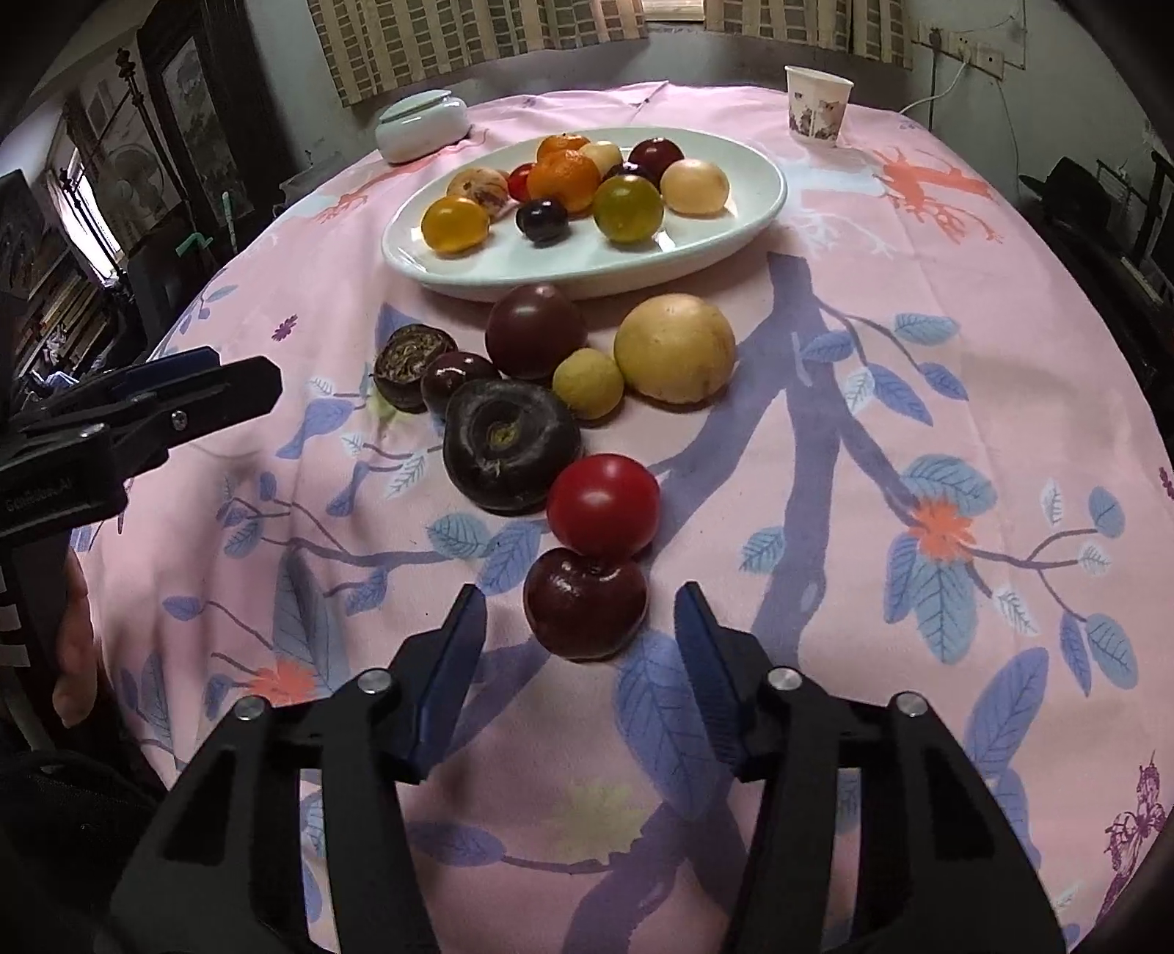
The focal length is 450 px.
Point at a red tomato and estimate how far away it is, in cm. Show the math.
Position in the image: (604, 505)
Opposite edges: (548, 500), (659, 513)
Size in the image = sqrt((659 - 548)**2 + (513 - 500)**2) = 112 px
Actual size ~ 3.2 cm
Distance from the camera = focal length * actual size / size in the image = 450 * 3.2 / 112 = 12.9 cm
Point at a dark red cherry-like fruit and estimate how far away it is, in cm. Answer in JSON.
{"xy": [585, 604], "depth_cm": 11.0}
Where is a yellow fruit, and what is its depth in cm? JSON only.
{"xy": [673, 347], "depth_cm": 14.8}
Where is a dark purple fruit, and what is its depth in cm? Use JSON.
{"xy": [512, 442], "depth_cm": 14.0}
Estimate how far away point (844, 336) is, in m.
0.168
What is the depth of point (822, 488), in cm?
13.6
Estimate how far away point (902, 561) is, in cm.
11.5
